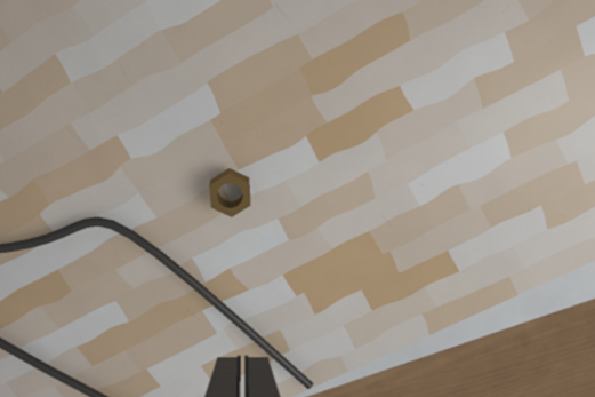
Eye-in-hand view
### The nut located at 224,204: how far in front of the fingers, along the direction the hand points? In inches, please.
9 in

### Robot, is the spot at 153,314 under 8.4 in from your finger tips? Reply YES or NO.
NO

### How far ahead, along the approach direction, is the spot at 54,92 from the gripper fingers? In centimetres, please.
24 cm

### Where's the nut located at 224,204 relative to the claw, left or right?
left

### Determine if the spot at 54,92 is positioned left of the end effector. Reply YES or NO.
YES

